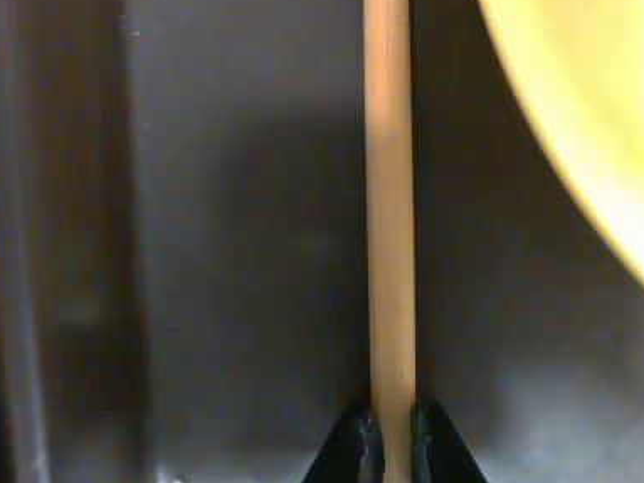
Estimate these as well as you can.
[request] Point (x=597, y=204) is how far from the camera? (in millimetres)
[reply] about 82 mm
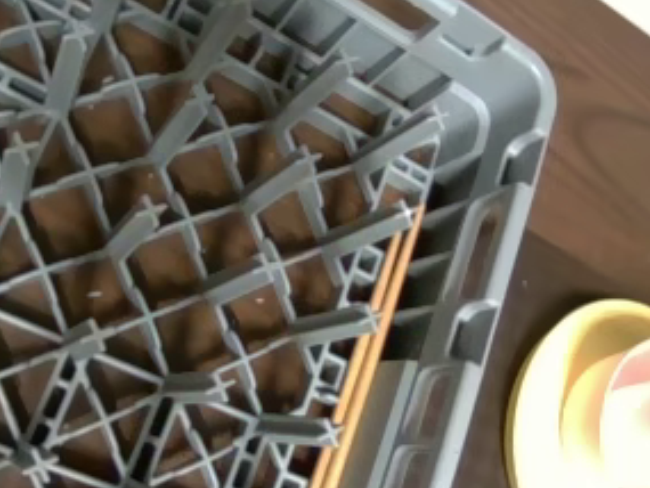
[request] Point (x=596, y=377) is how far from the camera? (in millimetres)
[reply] about 458 mm
